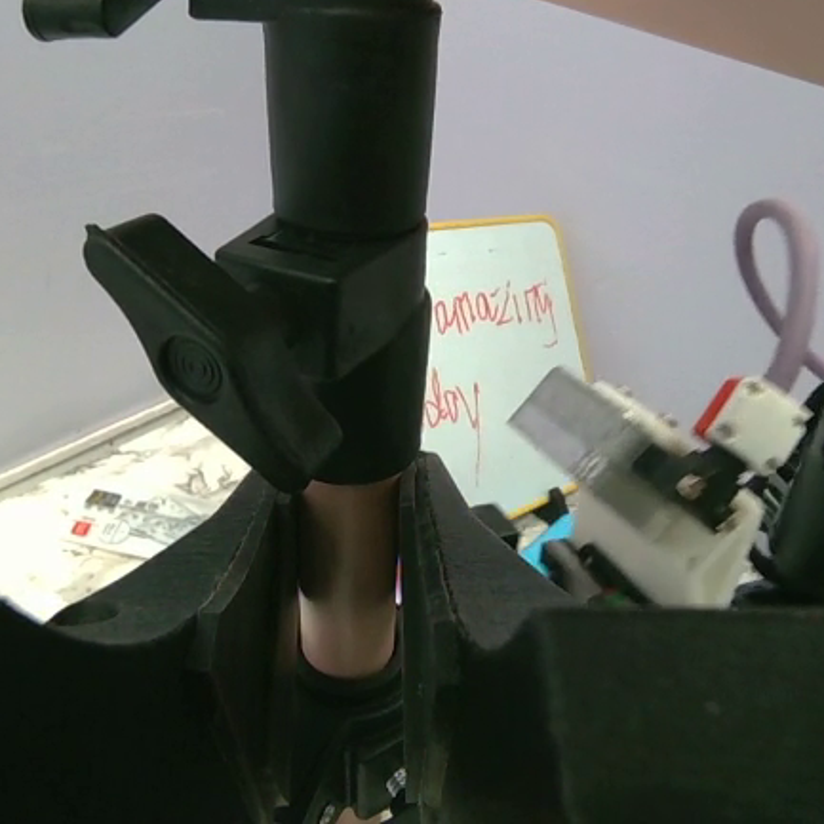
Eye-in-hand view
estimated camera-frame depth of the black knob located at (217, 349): 0.08m
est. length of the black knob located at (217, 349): 0.04m
